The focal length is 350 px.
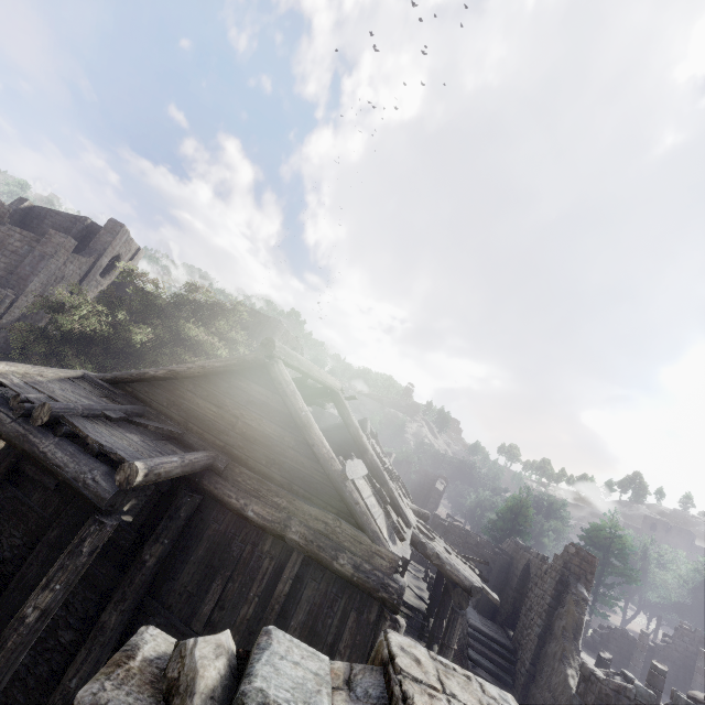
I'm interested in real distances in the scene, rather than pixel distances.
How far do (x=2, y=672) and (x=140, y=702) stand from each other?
496 cm

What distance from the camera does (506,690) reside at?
626 inches

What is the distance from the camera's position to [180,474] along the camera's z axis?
22.3ft

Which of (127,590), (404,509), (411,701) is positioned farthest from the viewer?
(404,509)

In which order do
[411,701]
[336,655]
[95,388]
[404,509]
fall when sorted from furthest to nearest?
[404,509], [95,388], [336,655], [411,701]

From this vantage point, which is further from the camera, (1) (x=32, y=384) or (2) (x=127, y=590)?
(1) (x=32, y=384)

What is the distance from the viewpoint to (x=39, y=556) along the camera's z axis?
7195mm

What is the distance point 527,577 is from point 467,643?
5946 millimetres

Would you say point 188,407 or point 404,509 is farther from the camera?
point 404,509

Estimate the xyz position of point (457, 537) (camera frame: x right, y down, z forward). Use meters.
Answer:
(7.47, 13.11, 25.05)

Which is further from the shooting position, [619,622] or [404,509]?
[619,622]

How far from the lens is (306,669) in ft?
8.52

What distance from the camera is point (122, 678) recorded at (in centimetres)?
231

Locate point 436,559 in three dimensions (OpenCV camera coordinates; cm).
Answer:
(261, 641, 1094)

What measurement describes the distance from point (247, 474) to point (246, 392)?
1826 millimetres

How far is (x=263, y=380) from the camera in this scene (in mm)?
8297

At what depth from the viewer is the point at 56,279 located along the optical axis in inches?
1089

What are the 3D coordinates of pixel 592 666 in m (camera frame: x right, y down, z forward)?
(7.98, 10.47, 11.73)

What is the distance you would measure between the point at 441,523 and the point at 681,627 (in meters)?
19.8

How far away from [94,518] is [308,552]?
3.71m

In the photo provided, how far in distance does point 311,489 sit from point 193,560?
8.95 feet

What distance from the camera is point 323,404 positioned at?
16.6 meters

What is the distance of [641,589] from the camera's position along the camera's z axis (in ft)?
152
